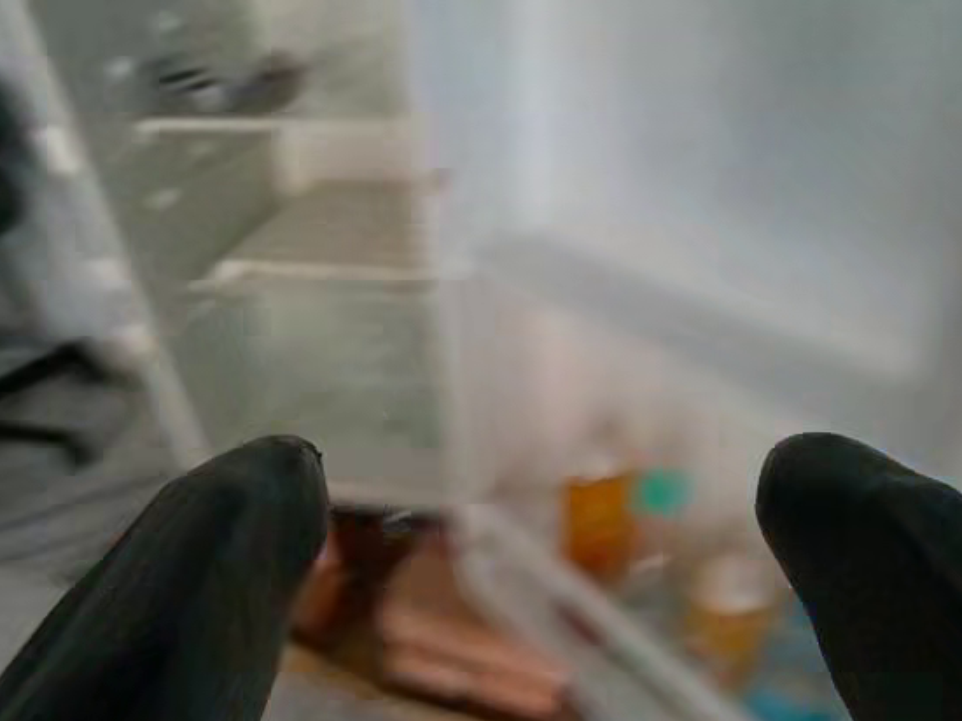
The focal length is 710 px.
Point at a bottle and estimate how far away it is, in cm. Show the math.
Location: (597, 489)
Edge pixels: (598, 431), (598, 580)
Apparent size = 580 - 431 = 149 px
Real size: about 11.2 cm
Depth = focal length * real size / apparent size = 710 * 11.2 / 149 = 53.4 cm
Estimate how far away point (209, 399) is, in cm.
86.1
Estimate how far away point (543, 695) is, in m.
0.79
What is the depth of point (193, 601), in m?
0.06
